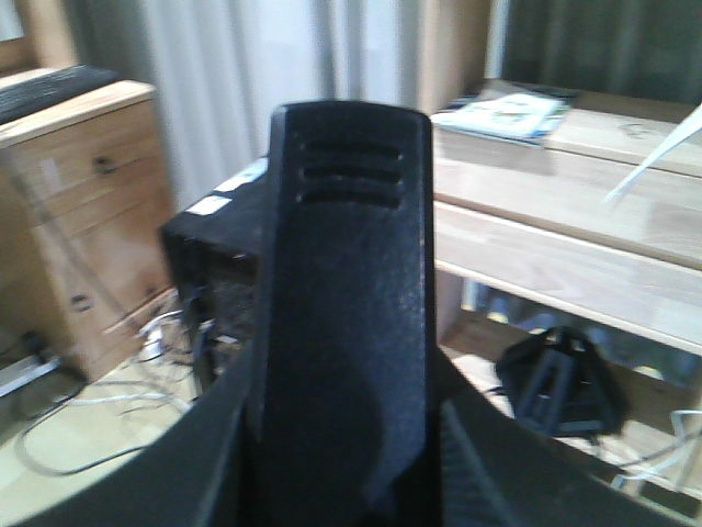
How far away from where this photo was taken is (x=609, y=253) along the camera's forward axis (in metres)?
0.926

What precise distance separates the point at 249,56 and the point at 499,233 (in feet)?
3.249

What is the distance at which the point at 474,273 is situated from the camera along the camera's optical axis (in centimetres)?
111.5

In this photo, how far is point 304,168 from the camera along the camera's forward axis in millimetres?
104

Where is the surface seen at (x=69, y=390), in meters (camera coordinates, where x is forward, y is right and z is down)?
(1.476, -0.724, 0.406)

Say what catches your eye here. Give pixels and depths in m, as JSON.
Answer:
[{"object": "stapler", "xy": [346, 276], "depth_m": 0.097}]

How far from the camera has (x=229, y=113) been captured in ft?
5.991

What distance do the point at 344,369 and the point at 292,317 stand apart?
13 millimetres

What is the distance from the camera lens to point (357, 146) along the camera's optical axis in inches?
4.19

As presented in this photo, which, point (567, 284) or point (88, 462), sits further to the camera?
point (88, 462)

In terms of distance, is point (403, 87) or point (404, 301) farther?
point (403, 87)

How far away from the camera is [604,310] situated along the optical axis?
984mm

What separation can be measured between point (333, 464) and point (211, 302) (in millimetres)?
1053

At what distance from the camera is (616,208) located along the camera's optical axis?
88.7 centimetres

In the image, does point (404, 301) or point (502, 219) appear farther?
point (502, 219)

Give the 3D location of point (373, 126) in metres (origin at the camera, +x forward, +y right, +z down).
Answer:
(0.108, 0.007, -0.023)

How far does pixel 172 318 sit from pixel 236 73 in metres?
0.789

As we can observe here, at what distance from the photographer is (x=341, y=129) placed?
0.107 metres
